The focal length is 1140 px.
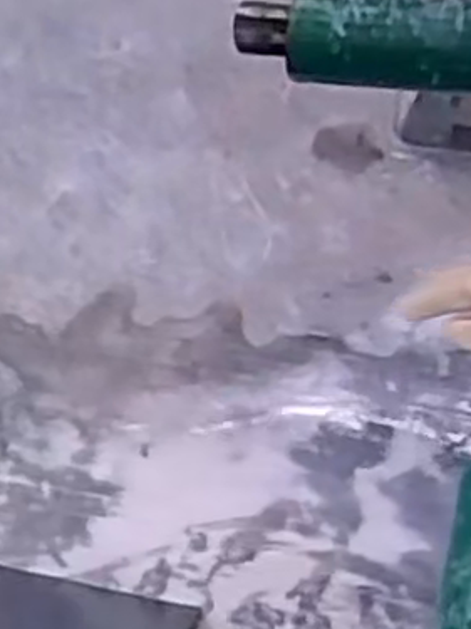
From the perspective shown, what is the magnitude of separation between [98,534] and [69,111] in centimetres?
78.5

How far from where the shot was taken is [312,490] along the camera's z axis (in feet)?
4.77

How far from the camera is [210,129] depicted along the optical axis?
187.2 cm

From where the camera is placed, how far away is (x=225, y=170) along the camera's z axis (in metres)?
1.79

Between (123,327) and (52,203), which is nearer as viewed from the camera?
(123,327)

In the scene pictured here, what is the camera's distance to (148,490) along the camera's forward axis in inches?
58.78

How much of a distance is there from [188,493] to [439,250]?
0.51 meters

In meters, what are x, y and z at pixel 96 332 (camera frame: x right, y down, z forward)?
(-0.198, 0.026, 1.633)

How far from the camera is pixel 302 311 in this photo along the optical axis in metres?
1.62

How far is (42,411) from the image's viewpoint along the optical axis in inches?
62.13

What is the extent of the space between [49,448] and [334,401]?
1.275 feet

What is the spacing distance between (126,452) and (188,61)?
0.77 m

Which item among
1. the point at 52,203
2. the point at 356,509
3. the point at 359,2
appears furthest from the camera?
the point at 52,203

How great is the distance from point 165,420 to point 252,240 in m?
0.31

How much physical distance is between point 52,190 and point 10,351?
1.016ft

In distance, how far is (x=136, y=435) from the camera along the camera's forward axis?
1.54 m

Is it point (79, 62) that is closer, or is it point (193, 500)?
point (193, 500)

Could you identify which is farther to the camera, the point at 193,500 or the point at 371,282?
the point at 371,282

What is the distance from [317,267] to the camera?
1657 millimetres

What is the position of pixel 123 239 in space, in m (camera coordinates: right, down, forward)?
(-0.172, -0.116, 1.755)

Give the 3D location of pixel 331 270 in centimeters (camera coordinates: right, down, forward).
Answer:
(13.9, -6.3, 165.1)

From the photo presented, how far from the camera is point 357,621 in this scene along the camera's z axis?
4.438 feet

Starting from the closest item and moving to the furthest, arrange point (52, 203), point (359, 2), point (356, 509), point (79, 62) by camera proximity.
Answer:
point (359, 2) → point (356, 509) → point (52, 203) → point (79, 62)
